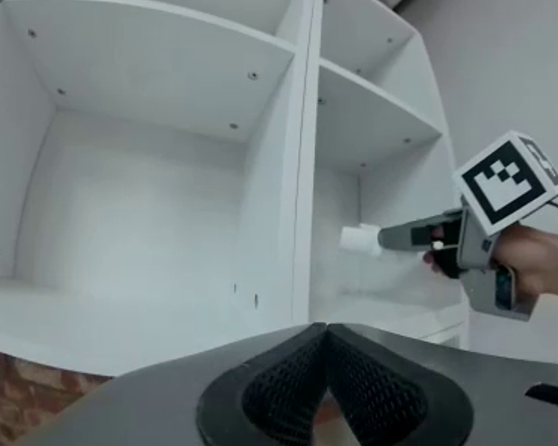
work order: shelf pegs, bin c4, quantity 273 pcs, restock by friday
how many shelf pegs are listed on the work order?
273 pcs

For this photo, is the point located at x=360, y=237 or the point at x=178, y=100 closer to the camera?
point located at x=360, y=237

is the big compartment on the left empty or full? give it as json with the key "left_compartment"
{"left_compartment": "empty"}

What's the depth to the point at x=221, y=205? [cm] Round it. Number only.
41

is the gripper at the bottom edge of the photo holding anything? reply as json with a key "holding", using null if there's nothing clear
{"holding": null}

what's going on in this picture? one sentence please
a wrist camera looks at a white shelving unit while someone's hand on the right holds a grey gripper device with a black and white marker, reaching a white object into one of the compartments.

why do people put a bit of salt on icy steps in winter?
salt lowers the freezing point of water, so it helps the ice melt and makes the steps less slippery.

